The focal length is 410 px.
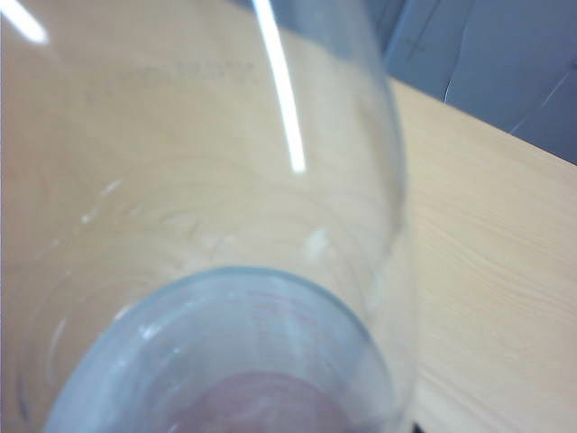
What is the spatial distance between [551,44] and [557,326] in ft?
4.541

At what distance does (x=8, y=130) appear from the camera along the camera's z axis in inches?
12.27

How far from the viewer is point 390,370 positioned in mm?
252

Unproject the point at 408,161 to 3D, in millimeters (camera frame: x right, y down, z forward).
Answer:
(111, -52, 397)

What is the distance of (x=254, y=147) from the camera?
35.9 cm

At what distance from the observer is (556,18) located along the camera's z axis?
1.298 metres

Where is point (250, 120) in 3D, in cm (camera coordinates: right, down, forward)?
(-4.1, -8.8, 38.2)

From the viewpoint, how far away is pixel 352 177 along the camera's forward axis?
0.360 metres

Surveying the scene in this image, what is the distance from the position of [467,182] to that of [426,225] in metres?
0.085

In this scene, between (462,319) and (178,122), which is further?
(178,122)

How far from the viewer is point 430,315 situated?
28.5 cm

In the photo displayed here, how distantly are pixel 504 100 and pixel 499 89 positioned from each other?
4.6 cm

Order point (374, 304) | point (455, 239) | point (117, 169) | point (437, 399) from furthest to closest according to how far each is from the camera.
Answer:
point (455, 239), point (117, 169), point (374, 304), point (437, 399)

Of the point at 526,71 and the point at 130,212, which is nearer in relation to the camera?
the point at 130,212

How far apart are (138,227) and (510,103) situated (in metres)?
1.585

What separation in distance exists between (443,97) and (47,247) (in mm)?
1636

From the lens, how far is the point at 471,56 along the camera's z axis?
4.879 feet

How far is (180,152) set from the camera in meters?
0.335

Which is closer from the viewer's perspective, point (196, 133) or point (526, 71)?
point (196, 133)

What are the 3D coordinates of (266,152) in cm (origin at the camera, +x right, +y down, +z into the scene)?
(-2.4, -5.5, 35.9)

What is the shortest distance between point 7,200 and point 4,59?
171 mm

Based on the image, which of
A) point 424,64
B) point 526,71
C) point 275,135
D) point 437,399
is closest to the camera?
point 437,399

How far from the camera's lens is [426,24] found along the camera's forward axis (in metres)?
1.503
